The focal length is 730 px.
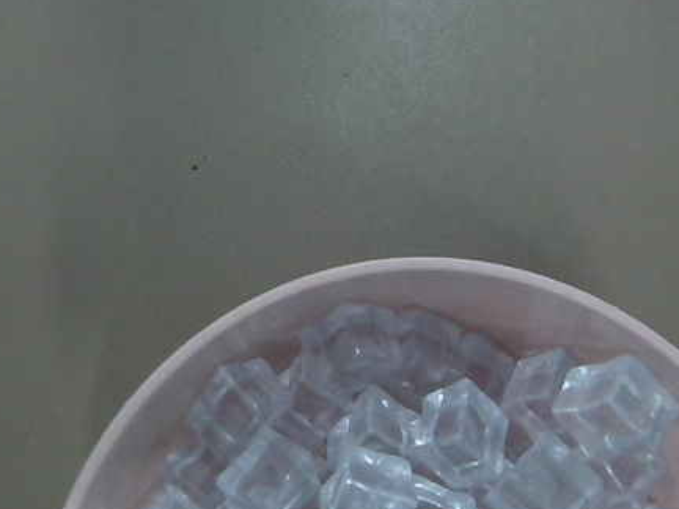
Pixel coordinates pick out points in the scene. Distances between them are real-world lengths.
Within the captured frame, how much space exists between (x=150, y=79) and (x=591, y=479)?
224 mm

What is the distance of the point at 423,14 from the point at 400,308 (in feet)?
0.477

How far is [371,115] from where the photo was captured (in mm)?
303

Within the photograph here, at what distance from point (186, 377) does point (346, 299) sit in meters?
0.052

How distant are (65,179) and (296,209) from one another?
9.6 cm

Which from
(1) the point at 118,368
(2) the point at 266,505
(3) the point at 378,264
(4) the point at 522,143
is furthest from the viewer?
(4) the point at 522,143

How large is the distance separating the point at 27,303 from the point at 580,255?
0.223 m

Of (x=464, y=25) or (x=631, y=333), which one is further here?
(x=464, y=25)

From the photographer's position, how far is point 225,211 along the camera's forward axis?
29.5cm

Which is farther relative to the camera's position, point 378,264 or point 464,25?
point 464,25

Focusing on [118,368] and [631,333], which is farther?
[118,368]

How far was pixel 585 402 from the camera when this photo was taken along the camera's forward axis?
218 mm

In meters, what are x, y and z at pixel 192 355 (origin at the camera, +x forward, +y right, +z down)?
(0.193, -0.039, 0.027)

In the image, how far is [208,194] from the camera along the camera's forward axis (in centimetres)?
29.6

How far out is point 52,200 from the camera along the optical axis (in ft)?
0.959

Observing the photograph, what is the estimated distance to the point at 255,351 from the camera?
228 mm

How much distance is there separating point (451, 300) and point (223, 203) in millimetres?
114

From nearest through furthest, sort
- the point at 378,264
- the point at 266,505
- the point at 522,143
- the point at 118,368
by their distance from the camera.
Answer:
1. the point at 378,264
2. the point at 266,505
3. the point at 118,368
4. the point at 522,143

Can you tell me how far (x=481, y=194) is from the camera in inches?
11.84

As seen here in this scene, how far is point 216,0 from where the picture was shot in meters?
0.308

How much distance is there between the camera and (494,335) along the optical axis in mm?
234

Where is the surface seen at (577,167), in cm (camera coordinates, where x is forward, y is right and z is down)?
(30.4, 9.8, -3.6)

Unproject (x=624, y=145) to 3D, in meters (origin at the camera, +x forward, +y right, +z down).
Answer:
(0.306, 0.118, -0.045)
